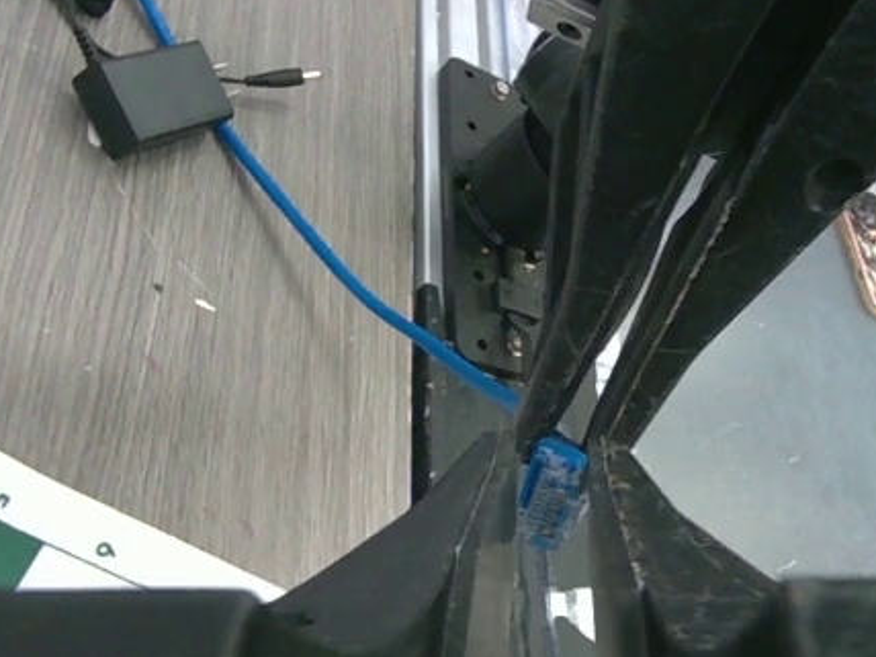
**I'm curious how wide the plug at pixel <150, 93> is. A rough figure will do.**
The plug at pixel <150, 93> is roughly 37 millimetres across.

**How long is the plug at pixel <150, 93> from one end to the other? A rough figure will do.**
At its longest, the plug at pixel <150, 93> measures roughly 55 millimetres.

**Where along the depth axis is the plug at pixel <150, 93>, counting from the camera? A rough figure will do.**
The distance from the camera to the plug at pixel <150, 93> is 355 millimetres.

